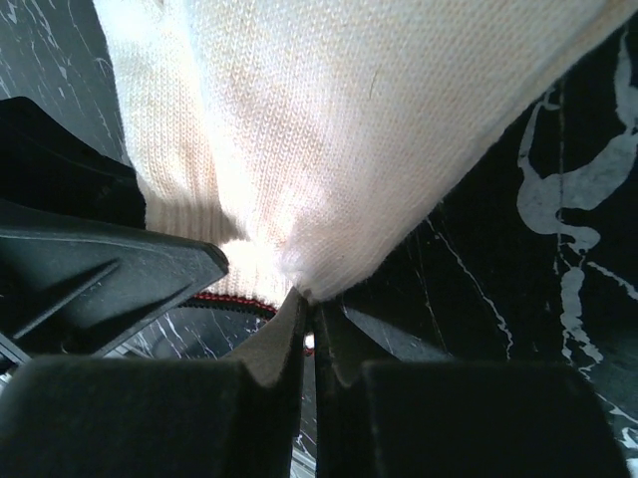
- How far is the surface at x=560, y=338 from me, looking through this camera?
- 9.6 centimeters
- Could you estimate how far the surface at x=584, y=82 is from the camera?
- 6.8 centimeters
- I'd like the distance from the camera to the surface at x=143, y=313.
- 14.4 centimeters
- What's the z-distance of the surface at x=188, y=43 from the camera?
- 11.1 centimeters
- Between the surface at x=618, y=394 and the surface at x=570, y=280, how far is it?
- 3.3 centimeters
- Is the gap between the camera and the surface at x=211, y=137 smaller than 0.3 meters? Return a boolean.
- true
